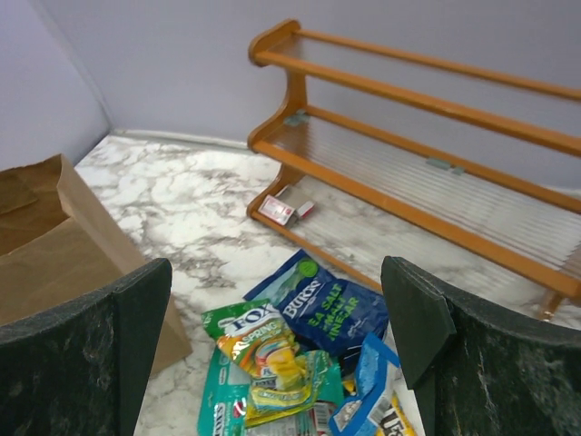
1. Let me know the depth of the surface at 409,65. [centimeters]
approximately 45.2 cm
2. In terms of depth, which comes first from the camera: the surface at 212,214 or the blue packet at 331,308?
the blue packet at 331,308
3. What distance separates the surface at 335,301 from the camera? [centimeters]
approximately 52.9 cm
